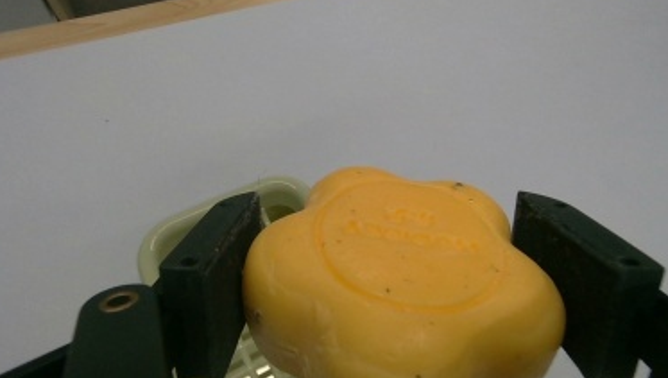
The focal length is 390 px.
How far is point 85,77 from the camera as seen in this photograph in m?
0.278

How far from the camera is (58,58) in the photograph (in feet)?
0.943

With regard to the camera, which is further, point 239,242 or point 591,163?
point 591,163

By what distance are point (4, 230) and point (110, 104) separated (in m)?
0.099

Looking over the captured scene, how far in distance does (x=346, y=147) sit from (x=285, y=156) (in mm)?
39

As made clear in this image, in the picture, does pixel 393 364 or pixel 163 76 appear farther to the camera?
pixel 163 76

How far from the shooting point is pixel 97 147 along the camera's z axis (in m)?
0.243

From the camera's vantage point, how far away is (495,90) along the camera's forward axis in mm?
288

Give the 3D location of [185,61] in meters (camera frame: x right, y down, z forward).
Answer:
(-0.109, -0.094, 0.292)

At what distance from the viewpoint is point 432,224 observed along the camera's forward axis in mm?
77

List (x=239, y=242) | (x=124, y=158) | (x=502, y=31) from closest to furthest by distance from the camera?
1. (x=239, y=242)
2. (x=124, y=158)
3. (x=502, y=31)

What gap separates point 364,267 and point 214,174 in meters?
0.185

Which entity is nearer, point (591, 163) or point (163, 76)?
point (591, 163)

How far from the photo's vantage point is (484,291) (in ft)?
0.217

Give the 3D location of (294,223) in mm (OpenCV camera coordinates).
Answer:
(-8, 7, 79)

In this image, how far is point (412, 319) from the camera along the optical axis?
2.37 inches

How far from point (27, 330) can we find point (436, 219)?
0.657 feet

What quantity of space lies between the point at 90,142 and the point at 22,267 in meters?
0.084

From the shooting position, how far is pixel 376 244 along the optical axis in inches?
2.87

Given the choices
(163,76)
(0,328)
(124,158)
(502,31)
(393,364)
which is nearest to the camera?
(393,364)

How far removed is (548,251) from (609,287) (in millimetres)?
16

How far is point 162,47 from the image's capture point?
30.0 cm

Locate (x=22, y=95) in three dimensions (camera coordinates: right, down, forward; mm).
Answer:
(-207, -62, 265)
